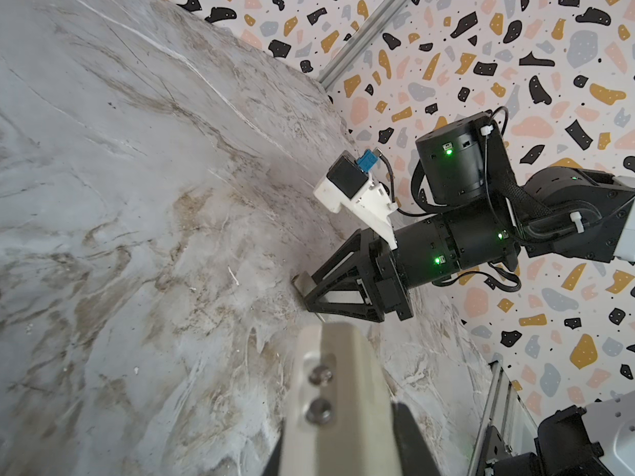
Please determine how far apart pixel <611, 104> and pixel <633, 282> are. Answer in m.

Approx. 0.31 m

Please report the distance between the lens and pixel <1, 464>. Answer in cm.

Approx. 17 cm

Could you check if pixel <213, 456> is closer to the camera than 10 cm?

No

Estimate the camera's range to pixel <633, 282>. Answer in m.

Approx. 0.58 m

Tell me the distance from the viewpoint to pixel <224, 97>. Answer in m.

Approx. 0.47 m

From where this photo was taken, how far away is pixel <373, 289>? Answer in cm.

Approx. 32 cm

